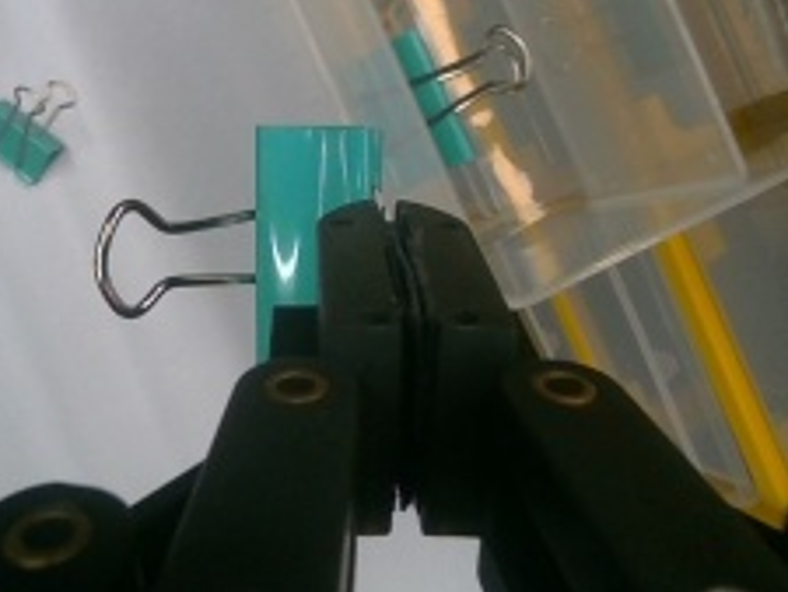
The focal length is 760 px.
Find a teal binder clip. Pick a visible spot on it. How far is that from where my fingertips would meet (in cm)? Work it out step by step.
Where the fingertips would meet: pixel (384, 293), depth ≈ 11.2 cm
Teal binder clip: pixel (19, 138), depth ≈ 41.1 cm
Ahead = object depth - fingertip depth = 41.1 - 11.2 = 29.9 cm
Right of the fingertips ≈ -17.4 cm
Down from the fingertips ≈ -6.6 cm
Total distance = √(ahead² + right² + down²) = √(29.9² + (-17.4)² + (-6.6)²) = 35.2 cm
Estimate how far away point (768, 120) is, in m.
0.256
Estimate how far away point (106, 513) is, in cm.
6.0
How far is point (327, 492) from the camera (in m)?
0.060
